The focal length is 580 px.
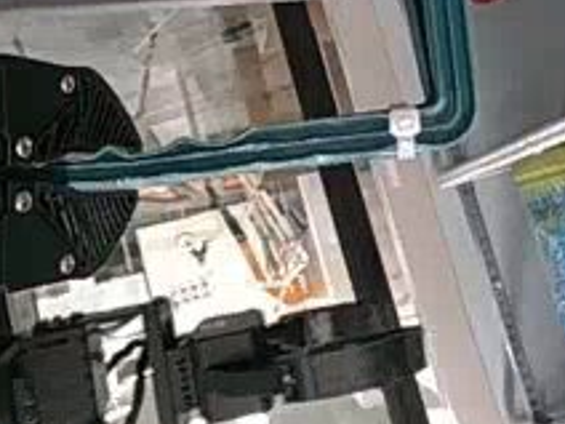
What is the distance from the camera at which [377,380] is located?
1.098ft

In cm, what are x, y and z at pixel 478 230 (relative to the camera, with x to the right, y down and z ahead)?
(22.6, 2.1, 65.4)

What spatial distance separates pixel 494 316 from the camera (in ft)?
2.137

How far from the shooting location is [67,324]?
0.402 meters

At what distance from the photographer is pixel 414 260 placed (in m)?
0.675

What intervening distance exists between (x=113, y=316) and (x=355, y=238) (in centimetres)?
33.5

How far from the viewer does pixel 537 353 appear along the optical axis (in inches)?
25.50

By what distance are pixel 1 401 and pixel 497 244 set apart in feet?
1.681

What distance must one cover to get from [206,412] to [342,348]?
103 millimetres

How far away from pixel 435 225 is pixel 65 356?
43.6cm

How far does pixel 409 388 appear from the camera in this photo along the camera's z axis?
0.648m

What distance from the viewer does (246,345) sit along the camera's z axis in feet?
1.222

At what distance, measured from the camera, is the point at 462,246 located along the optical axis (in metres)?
0.660

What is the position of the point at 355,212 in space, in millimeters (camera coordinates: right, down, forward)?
(87, -1, 673)

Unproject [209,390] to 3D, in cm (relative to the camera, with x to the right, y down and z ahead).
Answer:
(-4.4, 11.0, 37.0)

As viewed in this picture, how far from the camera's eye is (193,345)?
379mm

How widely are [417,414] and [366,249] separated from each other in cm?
19.0

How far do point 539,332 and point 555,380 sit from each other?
0.056 m
